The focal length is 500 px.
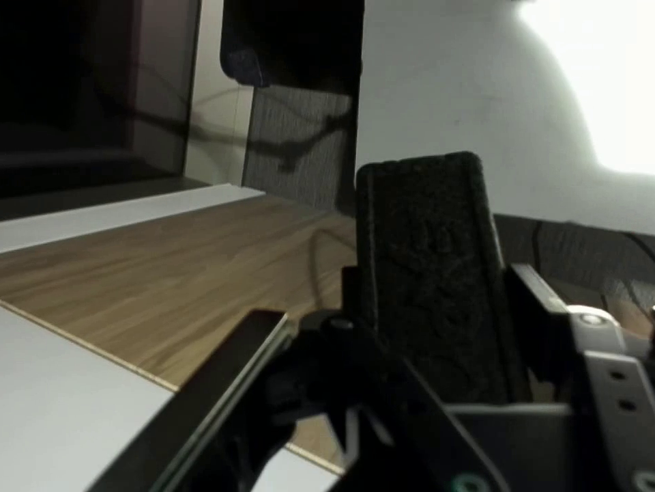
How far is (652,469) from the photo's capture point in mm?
70

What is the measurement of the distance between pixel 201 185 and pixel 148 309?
0.85m

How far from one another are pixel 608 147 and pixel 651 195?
3.7cm

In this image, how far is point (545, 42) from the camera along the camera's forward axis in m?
0.29

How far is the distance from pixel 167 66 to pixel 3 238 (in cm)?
82.4

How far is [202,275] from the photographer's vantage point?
2.720 ft

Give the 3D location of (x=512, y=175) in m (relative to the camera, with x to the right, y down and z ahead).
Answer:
(0.117, -0.045, 0.313)

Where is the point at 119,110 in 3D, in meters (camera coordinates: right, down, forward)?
(-0.573, -0.374, 1.413)

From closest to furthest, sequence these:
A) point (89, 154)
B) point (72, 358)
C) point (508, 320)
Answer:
point (508, 320), point (72, 358), point (89, 154)

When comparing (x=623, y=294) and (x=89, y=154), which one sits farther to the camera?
(x=89, y=154)

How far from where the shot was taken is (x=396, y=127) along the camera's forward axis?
34.1 cm

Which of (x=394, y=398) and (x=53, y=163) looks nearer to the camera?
(x=394, y=398)

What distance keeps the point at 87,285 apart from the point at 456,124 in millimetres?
612

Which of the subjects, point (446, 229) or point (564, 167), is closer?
point (446, 229)

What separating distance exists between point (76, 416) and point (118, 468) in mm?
467

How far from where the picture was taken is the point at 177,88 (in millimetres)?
1544

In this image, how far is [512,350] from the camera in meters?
0.14

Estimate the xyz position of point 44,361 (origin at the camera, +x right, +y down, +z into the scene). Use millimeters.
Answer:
(-303, 125, 554)

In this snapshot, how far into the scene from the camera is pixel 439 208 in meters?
0.17

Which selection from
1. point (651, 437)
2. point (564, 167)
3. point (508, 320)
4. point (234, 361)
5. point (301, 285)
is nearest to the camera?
point (651, 437)

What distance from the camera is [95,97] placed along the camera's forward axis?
4.417 ft

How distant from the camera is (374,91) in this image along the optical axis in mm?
344

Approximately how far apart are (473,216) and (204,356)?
19.65 inches
